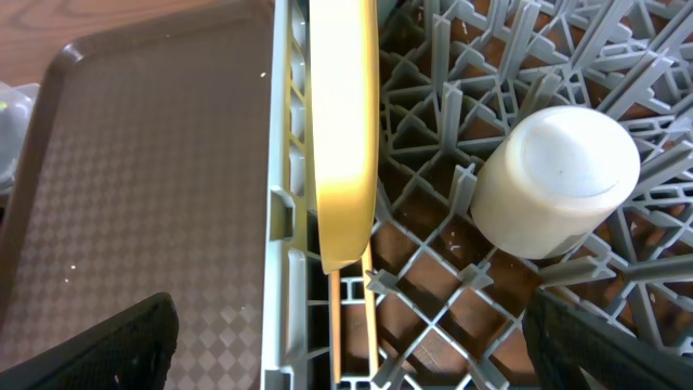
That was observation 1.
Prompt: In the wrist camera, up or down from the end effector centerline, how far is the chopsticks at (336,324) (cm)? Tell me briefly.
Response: Roughly 12.1 cm down.

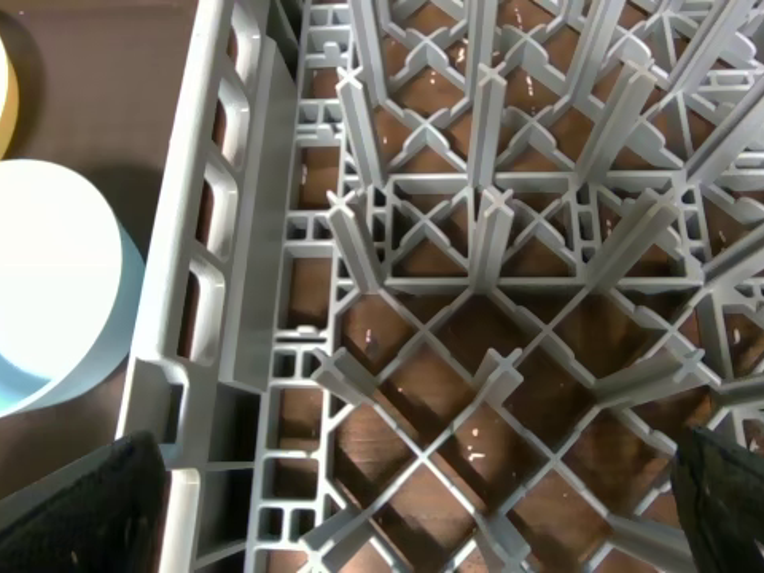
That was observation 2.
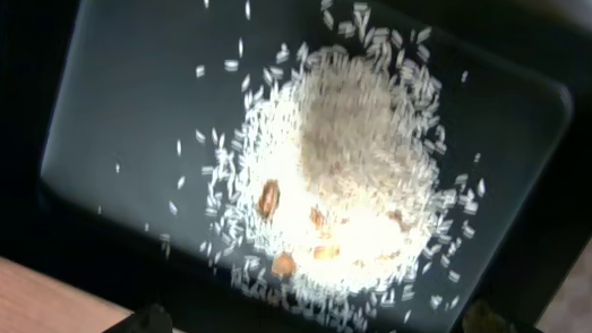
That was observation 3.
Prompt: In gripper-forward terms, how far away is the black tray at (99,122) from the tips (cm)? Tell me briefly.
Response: 12.2 cm.

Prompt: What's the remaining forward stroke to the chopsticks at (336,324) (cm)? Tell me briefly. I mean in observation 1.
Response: Estimated 12.0 cm.

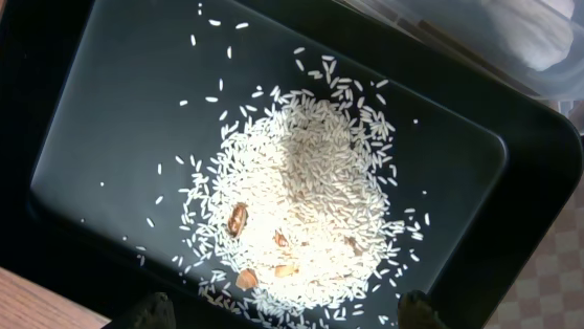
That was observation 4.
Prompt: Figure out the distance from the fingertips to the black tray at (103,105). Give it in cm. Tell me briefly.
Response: Looks like 16.9 cm.

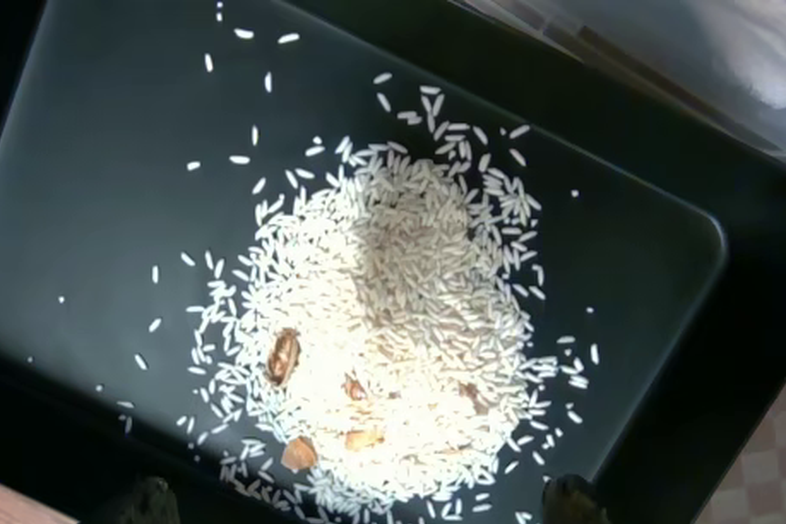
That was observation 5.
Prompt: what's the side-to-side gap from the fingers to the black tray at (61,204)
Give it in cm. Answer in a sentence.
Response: It's 10.6 cm to the left.

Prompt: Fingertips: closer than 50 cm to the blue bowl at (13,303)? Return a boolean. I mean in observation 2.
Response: True

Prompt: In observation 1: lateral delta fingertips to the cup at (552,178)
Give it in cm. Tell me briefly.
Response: 9.8 cm to the right, roughly.

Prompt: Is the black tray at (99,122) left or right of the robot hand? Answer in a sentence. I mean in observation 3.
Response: I'd say left.

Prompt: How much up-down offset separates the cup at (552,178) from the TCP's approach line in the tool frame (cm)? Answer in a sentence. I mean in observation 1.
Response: Jog 0.9 cm up.

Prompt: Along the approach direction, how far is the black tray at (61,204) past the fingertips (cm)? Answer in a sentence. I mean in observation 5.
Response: It's 12.6 cm.

